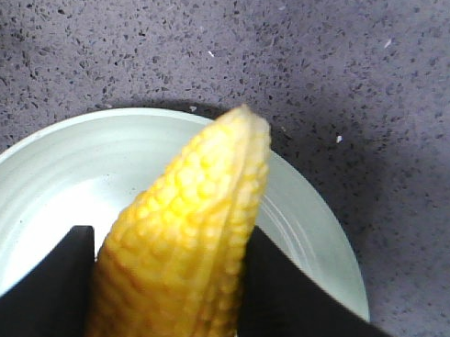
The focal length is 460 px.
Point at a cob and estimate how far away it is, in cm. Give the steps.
Position in the image: (168, 275)
Opposite edges: (109, 232), (242, 259)
Size in the image = √((242 - 109)² + (259 - 232)²) = 136 px
Actual size ≈ 3.1 cm
Distance from the camera = focal length × actual size / size in the image = 460 × 3.1 / 136 = 10.5 cm
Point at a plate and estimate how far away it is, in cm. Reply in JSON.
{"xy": [80, 169], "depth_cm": 21.5}
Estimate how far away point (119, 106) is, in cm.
22.8
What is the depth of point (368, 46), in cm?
22.6
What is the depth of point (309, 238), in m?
0.203
